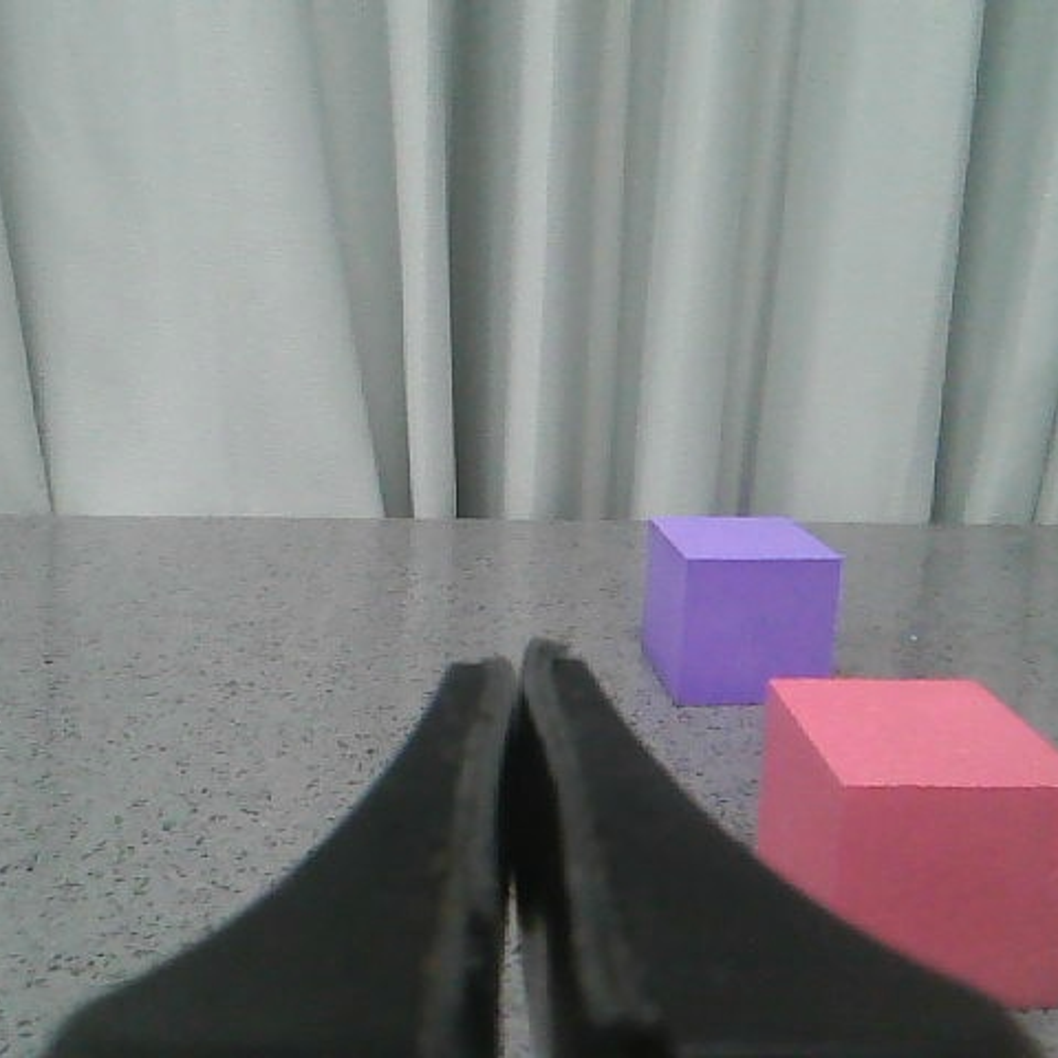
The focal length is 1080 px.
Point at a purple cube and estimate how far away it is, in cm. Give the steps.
Location: (743, 589)
Opposite edges: (644, 610), (836, 610)
Size in the image = 836 − 644 = 192 px
Physical size ≈ 8.0 cm
Depth = focal length × physical size ÷ size in the image = 1080 × 8.0 ÷ 192 = 45.0 cm
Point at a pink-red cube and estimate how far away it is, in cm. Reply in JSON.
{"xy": [920, 810], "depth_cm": 24.5}
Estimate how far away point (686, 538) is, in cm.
43.3
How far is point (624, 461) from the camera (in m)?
0.703
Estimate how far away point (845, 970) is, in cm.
6.2
